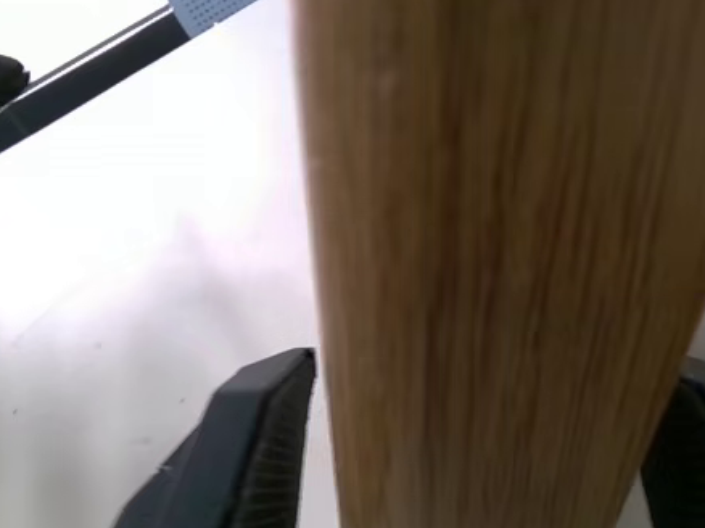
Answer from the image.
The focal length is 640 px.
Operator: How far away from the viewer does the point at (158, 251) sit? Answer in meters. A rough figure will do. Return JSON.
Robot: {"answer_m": 0.39}
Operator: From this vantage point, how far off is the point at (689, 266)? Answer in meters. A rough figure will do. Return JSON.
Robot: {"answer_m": 0.06}
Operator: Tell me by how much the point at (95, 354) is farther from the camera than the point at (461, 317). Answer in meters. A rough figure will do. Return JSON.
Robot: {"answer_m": 0.27}
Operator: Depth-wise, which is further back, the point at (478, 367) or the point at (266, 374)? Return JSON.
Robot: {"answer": "point at (266, 374)"}
